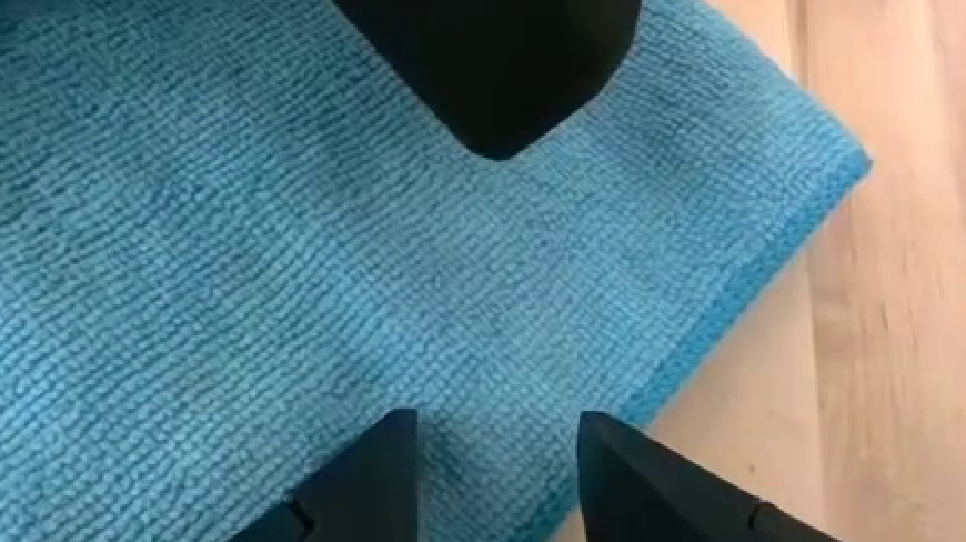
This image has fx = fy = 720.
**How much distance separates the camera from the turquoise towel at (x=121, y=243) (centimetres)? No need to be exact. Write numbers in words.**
eleven centimetres

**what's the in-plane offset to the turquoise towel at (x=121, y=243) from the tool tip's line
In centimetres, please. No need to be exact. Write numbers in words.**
left by six centimetres, up by three centimetres

